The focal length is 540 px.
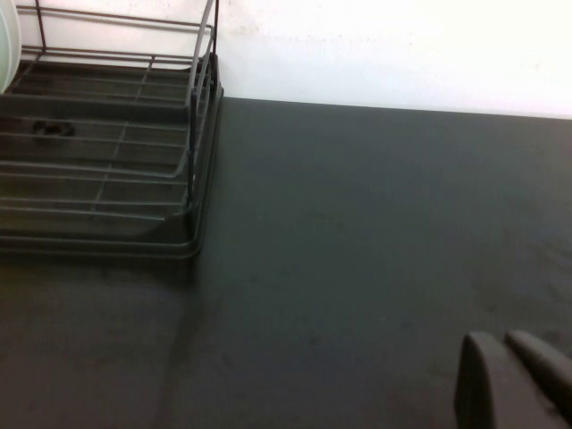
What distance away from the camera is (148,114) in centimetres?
35.6

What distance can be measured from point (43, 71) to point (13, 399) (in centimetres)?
39.8

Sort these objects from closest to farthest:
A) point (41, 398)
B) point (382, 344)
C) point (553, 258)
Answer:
point (41, 398) < point (382, 344) < point (553, 258)

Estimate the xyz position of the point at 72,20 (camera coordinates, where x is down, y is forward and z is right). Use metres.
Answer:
(-0.228, 0.602, -0.232)

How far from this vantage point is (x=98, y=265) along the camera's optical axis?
425 millimetres

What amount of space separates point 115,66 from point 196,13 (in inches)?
4.48

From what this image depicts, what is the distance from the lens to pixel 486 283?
45.9 cm

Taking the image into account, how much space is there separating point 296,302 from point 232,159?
187 millimetres

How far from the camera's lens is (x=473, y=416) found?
106 mm

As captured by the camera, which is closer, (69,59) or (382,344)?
(382,344)

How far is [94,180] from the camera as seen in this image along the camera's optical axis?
0.48 m

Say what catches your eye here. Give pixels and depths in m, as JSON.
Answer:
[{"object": "rack", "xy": [107, 180], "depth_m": 0.476}]

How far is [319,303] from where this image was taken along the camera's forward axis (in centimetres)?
42.3

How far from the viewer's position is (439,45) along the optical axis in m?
0.63

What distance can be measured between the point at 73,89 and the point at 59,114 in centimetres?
26.6

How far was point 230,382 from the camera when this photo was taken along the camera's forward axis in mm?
366

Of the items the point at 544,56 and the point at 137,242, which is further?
the point at 544,56

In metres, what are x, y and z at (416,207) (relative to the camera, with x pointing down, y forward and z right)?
(-0.018, 0.521, 0.127)
